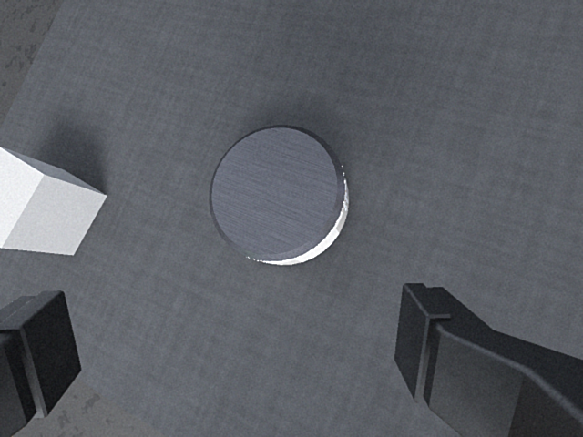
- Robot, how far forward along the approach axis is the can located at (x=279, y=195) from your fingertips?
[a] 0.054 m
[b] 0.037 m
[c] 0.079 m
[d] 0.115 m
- [d]
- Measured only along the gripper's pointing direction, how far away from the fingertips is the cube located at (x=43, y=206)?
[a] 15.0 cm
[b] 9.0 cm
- [a]
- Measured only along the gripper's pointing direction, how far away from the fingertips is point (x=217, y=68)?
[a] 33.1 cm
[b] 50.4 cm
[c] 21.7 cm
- [c]
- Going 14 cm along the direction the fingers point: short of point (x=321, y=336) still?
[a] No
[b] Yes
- [a]
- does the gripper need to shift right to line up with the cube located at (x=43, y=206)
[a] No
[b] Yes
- [a]
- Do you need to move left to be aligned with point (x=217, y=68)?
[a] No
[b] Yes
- [b]
